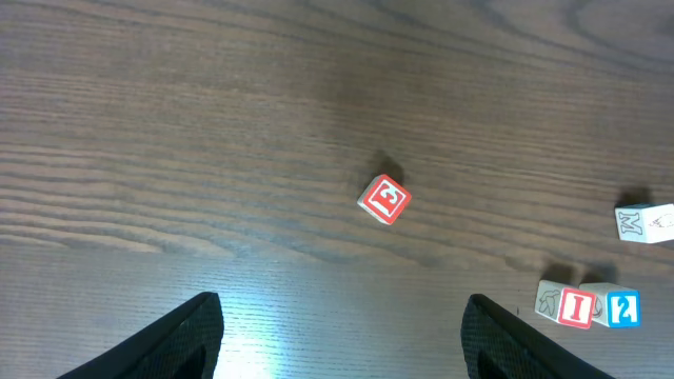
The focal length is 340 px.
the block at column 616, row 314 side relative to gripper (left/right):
right
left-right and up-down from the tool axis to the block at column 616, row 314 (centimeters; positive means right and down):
(23.2, 14.6)
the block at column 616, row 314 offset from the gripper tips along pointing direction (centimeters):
13.9
